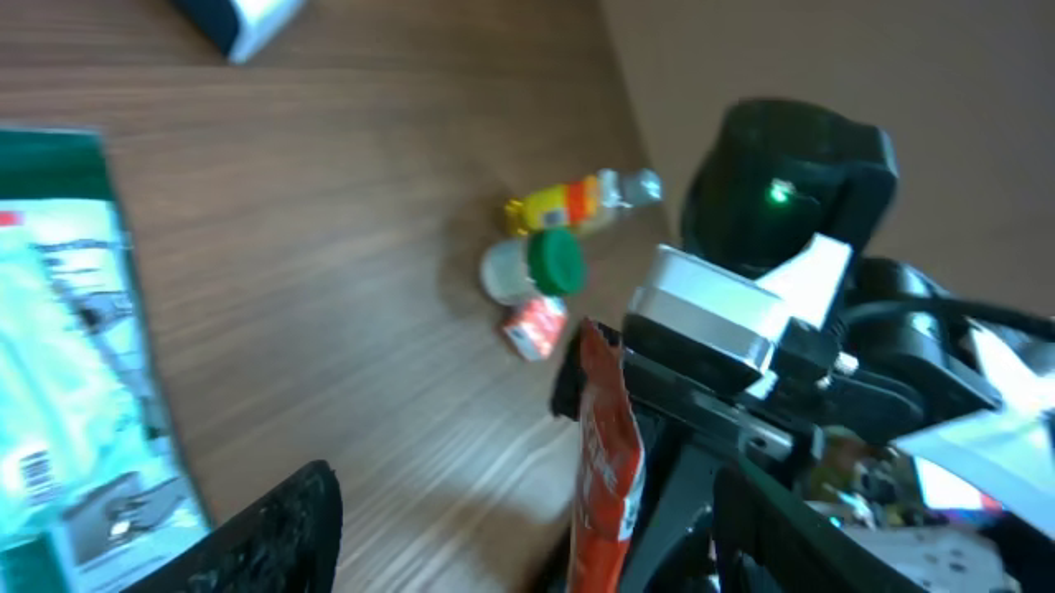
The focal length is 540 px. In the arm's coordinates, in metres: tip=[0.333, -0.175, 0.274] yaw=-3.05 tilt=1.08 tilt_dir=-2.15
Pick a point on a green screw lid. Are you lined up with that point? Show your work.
Green screw lid: at (554, 254)
Where the gripper would land if it went straight down: (111, 467)
Error right in the picture ≈ 0.292 m
Error up in the picture ≈ 0.192 m
Picture right, in the arm's axes = (cos(yaw), sin(yaw)) = (cos(-3.05), sin(-3.05)) = (-0.996, -0.091)
Picture up, in the arm's axes = (-sin(yaw), cos(yaw)) = (0.091, -0.996)
Move = error right × picture right + error up × picture up = 0.292 × (-0.996, -0.091) + 0.192 × (0.091, -0.996) = (-0.273, -0.218) m
Goal = tip + move = (0.333, -0.175) + (-0.273, -0.218) = (0.060, -0.393) m
Length of the move = √((-0.273)² + (-0.218)²) = 0.349 m
Lined up (within 0.02 m)? 0.349 ≥ 0.02, so no
